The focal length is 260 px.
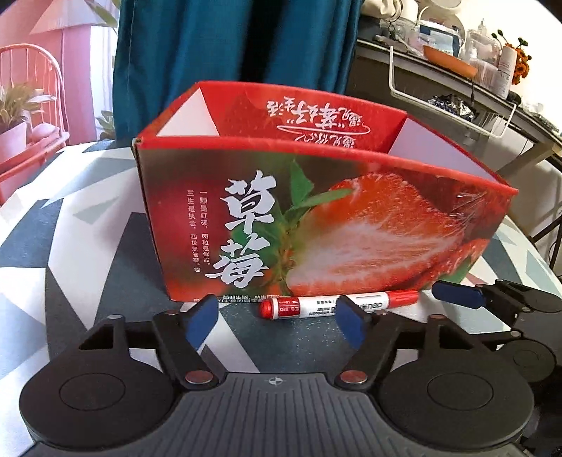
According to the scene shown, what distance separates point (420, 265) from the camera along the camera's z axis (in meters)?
0.199

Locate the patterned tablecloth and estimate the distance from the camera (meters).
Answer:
(87,218), 0.247 meters

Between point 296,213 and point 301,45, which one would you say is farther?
point 301,45

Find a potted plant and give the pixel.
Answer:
(14, 116)

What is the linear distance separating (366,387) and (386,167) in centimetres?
11.8

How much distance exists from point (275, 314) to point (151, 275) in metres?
0.111

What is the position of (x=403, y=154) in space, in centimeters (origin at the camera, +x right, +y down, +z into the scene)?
(18.1, -11.8, 33.0)

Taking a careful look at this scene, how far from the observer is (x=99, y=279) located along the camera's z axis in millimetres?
191

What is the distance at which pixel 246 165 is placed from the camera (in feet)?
0.411

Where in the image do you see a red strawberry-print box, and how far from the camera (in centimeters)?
[317,218], 15.2 centimeters

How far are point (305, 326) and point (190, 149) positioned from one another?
14.7 centimetres

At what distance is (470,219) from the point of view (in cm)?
17.3

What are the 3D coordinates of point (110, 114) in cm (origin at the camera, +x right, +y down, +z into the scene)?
(-58.4, -43.4, 71.6)

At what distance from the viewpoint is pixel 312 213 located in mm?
149

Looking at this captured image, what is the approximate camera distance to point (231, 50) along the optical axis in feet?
1.202

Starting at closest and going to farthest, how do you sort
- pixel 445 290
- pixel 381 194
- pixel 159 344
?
pixel 159 344 < pixel 381 194 < pixel 445 290

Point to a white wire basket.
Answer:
(456, 102)

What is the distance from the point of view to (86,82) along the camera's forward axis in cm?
56.2

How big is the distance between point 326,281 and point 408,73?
25.18 inches

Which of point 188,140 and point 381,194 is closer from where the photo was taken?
point 188,140

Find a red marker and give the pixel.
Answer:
(317,305)

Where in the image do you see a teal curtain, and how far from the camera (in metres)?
(228, 38), 0.346 metres

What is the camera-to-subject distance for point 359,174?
0.136 m
